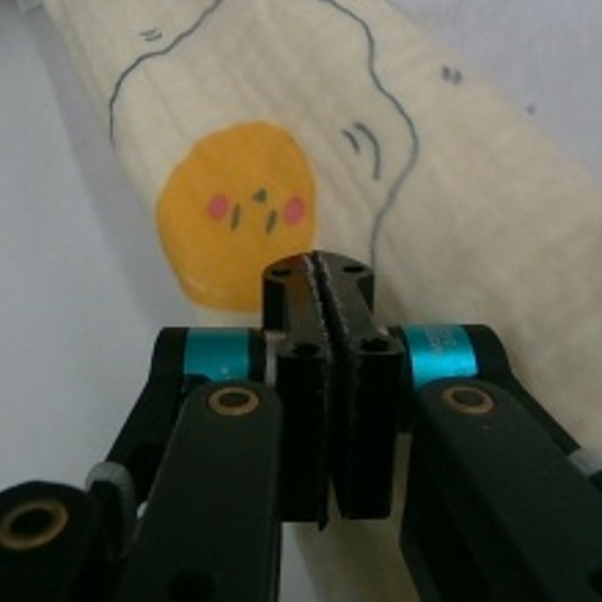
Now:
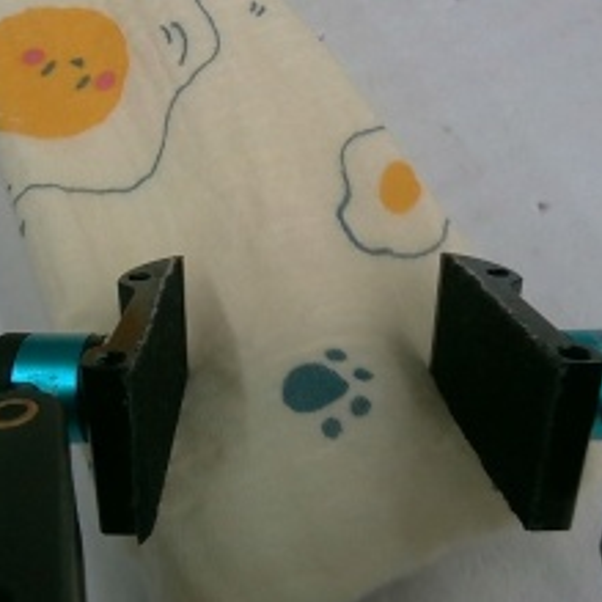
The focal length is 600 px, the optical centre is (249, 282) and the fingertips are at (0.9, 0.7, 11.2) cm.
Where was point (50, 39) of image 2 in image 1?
[226, 176]
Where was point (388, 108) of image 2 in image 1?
out of view
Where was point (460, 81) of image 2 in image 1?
out of view
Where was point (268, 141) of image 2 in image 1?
[503, 257]
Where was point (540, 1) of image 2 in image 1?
out of view
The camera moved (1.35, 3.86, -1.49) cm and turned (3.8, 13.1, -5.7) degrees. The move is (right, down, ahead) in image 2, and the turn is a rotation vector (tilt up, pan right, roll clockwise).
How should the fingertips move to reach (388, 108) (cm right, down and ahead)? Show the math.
Match in image 1: out of view, so can't triangulate
Estimated depth: about 14.0 cm
Right of the camera = (x - centre x) * depth / focal length = (388 - 249) * 14.0 / 600 = 3.2 cm
Down from the camera = (y - centre y) * depth / focal length = (108 - 282) * 14.0 / 600 = -4.1 cm
Offset = (right, down, depth) - fingertips = (3.2, -4.1, 14.0) - (0.9, 0.7, 11.2) = (2.3, -4.8, 2.8) cm
Between the fingers? no
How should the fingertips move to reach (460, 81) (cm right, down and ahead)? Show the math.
Match in image 1: out of view, so can't triangulate
Estimated depth: about 14.2 cm
Right of the camera = (x - centre x) * depth / focal length = (460 - 249) * 14.2 / 600 = 5.0 cm
Down from the camera = (y - centre y) * depth / focal length = (81 - 282) * 14.2 / 600 = -4.8 cm
Offset = (right, down, depth) - fingertips = (5.0, -4.8, 14.2) - (0.9, 0.7, 11.2) = (4.1, -5.5, 3.0) cm
Between the fingers? no
